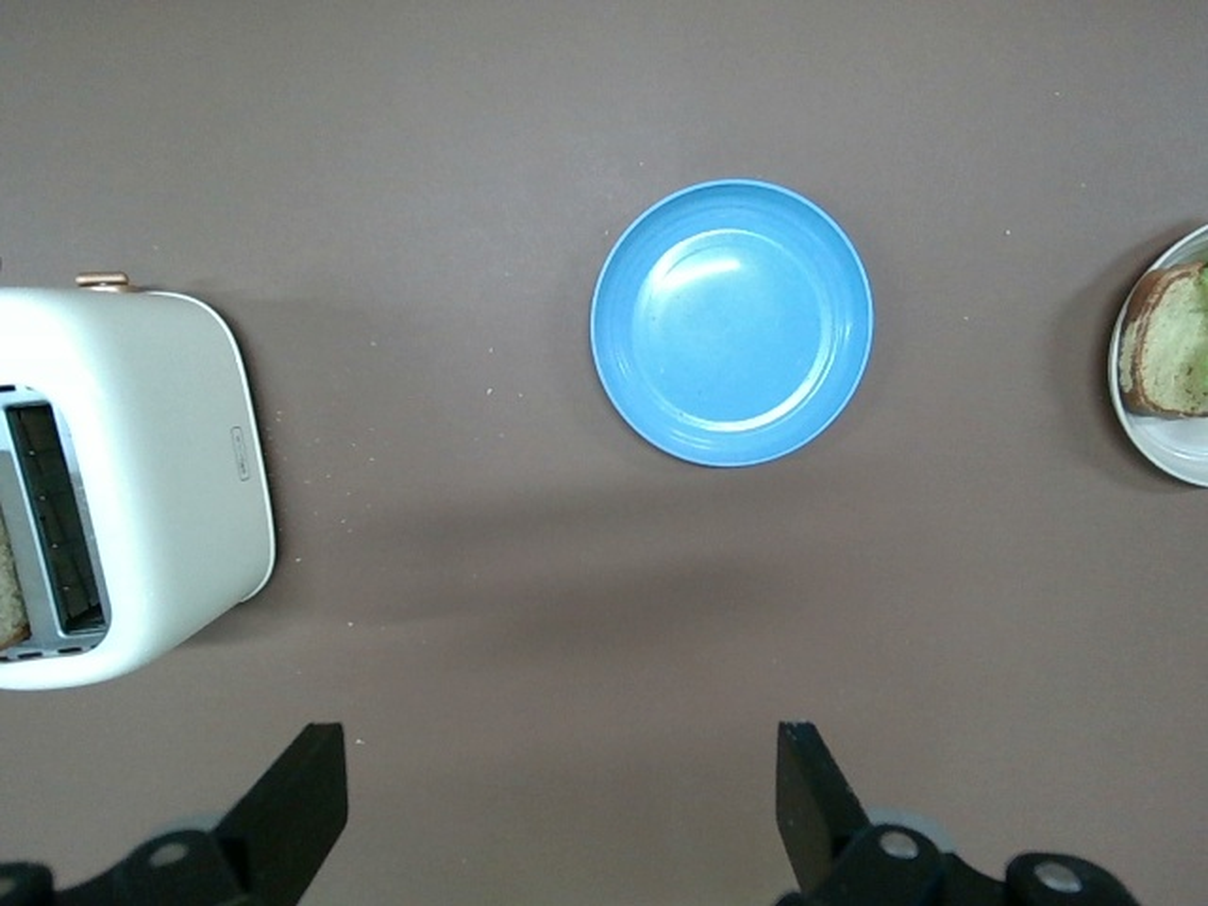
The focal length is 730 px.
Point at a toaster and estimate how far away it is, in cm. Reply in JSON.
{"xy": [136, 518], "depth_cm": 39.5}
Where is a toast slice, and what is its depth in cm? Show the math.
Pixel: (1163, 340)
Edge pixels: (1163, 268), (1163, 416)
Span in the image = 416 - 268 = 148 px
True span: about 10.3 cm
Depth = focal length * true span / span in the image = 730 * 10.3 / 148 = 50.8 cm
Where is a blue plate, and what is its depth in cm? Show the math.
Pixel: (731, 310)
Edge pixels: (732, 182), (732, 465)
Span in the image = 465 - 182 = 283 px
True span: about 19.7 cm
Depth = focal length * true span / span in the image = 730 * 19.7 / 283 = 50.8 cm
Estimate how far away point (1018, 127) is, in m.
0.514
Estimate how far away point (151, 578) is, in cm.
40.3
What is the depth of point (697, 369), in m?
0.532
